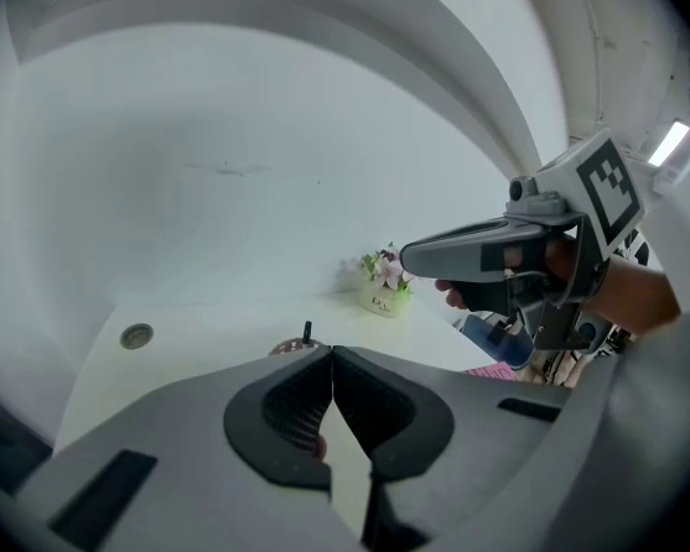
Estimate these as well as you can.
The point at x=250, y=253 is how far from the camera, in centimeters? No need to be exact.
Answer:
37 centimeters.
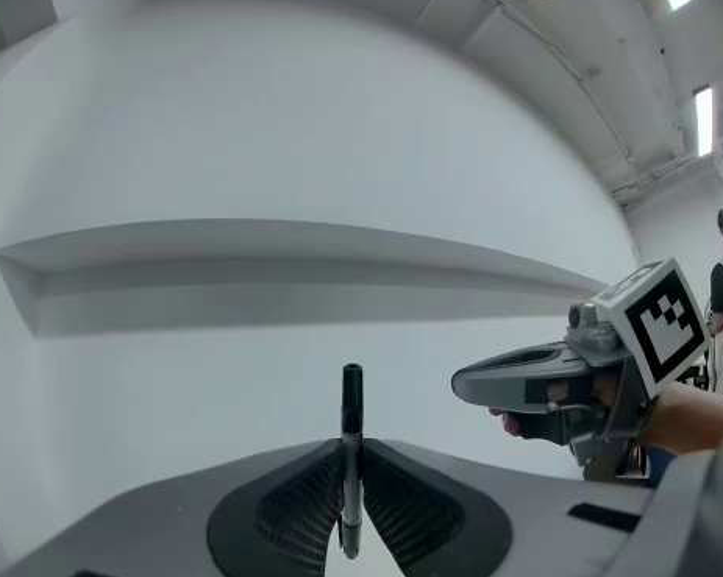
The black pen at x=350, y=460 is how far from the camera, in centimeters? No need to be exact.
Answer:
9 centimeters.
